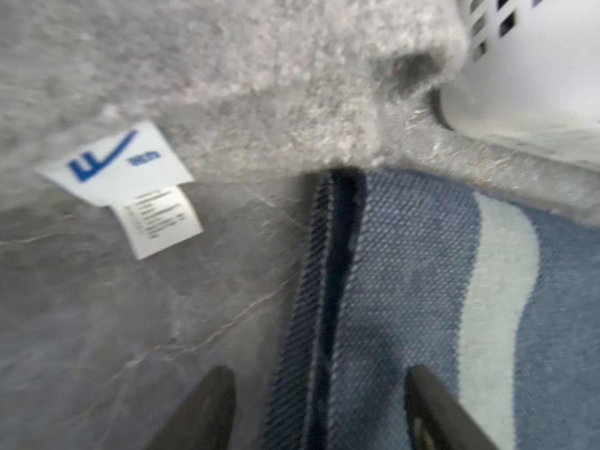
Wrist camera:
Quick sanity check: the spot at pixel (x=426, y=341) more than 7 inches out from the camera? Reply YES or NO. NO.
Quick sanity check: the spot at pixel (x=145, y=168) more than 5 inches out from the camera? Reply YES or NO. NO.
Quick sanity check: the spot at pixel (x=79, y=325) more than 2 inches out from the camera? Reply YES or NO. YES.
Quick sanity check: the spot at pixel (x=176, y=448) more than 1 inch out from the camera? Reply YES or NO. YES.
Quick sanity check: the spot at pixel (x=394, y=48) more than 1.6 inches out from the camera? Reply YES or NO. YES.
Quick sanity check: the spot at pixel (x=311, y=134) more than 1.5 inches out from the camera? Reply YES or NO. YES.
